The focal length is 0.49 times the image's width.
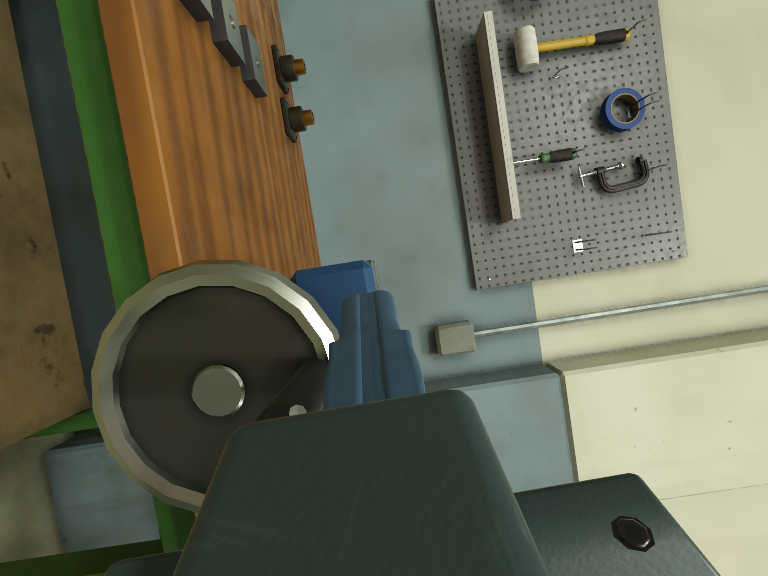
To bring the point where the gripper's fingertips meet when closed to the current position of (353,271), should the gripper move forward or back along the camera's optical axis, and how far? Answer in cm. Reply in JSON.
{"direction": "forward", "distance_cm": 10.5}

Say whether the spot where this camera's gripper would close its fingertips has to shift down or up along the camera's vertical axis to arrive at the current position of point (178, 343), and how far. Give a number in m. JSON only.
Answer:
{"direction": "down", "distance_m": 0.024}

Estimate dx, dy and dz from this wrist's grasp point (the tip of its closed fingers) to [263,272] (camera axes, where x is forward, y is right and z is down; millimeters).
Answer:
(60, -64, -19)

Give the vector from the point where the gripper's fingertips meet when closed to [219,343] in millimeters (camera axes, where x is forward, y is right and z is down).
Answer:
(65, -92, 24)

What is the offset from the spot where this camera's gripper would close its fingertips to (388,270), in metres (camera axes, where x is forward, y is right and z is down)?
(0.998, 0.020, -0.062)

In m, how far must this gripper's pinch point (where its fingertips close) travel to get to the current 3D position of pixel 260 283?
0.088

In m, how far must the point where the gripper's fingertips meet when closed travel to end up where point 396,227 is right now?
1.010

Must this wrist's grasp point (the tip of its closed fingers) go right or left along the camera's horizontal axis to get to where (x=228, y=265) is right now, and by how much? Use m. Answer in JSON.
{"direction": "left", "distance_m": 0.084}

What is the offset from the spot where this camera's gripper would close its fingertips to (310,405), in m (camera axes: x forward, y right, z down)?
(-0.003, -0.025, 0.040)

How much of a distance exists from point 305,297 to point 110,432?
0.141 m

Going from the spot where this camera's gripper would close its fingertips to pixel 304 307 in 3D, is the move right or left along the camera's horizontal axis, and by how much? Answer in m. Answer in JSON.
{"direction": "left", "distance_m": 0.040}

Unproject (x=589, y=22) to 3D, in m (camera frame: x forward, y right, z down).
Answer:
(1.103, 0.581, -0.750)

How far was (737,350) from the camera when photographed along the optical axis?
105.0 centimetres

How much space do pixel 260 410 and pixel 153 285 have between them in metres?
0.097

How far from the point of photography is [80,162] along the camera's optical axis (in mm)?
1157

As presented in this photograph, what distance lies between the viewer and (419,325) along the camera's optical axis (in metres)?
1.174

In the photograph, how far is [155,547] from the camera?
393 millimetres

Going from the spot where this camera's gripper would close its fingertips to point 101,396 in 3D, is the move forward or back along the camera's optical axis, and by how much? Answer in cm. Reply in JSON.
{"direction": "forward", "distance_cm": 6.2}

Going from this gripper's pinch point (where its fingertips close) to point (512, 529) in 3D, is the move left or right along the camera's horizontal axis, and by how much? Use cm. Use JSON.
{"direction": "right", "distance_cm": 1.7}

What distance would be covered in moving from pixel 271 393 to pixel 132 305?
3.75 inches
